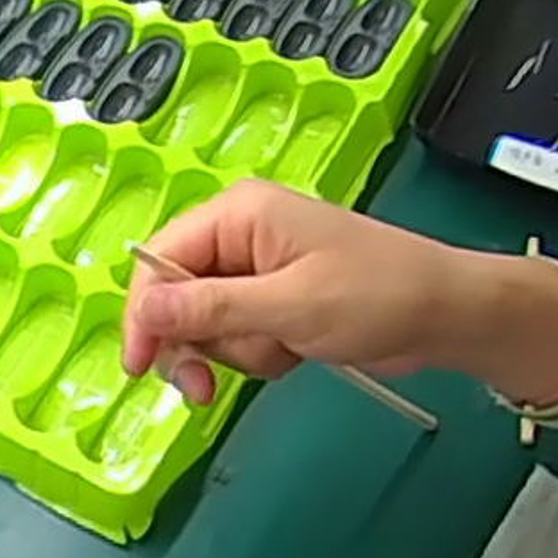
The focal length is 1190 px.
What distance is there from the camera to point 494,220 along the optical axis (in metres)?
0.570

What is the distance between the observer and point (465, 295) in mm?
409

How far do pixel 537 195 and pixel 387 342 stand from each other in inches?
8.01

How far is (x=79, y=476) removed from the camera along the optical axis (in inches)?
18.38

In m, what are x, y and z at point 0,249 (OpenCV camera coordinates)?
(-0.126, -0.013, 0.530)

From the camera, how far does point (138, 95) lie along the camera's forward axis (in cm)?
58.4

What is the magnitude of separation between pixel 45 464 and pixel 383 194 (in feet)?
0.688

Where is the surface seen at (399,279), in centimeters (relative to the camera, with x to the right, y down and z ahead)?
(3.9, 0.0, 40.0)

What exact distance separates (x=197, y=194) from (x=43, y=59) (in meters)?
0.120

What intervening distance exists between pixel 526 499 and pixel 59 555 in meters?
0.191

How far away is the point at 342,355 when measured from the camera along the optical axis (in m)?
0.398

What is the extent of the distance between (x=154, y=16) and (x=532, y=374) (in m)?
0.276

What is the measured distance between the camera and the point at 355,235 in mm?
403

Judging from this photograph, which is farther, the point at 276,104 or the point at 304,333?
the point at 276,104

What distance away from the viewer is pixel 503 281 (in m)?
0.417

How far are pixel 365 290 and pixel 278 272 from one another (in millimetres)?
29

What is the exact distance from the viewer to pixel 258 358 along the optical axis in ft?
1.358

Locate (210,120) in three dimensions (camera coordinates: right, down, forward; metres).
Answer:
(-0.035, -0.080, 0.596)

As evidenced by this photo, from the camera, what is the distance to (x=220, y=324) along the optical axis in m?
0.383
